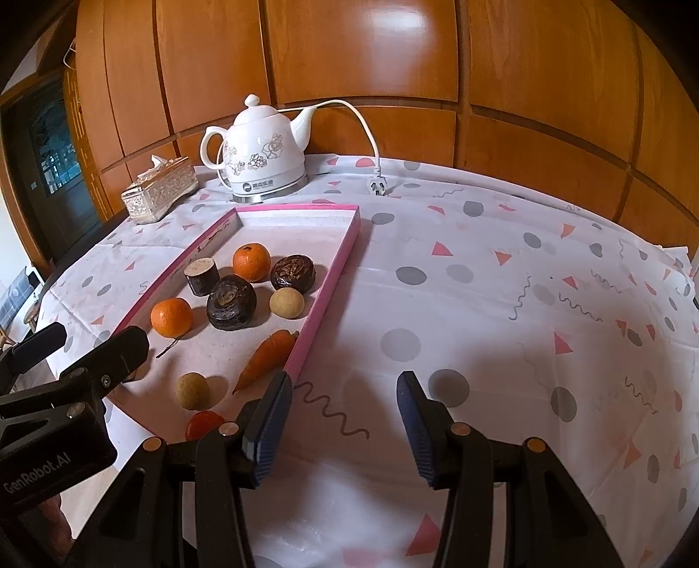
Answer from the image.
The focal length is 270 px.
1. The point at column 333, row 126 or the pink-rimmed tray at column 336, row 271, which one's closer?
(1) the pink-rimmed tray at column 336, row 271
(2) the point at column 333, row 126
(1) the pink-rimmed tray at column 336, row 271
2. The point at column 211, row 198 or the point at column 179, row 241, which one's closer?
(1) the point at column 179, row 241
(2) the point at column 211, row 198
(1) the point at column 179, row 241
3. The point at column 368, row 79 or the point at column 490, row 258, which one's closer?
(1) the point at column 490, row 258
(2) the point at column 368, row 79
(1) the point at column 490, row 258
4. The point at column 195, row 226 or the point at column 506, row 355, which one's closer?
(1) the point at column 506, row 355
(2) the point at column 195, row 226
(1) the point at column 506, row 355
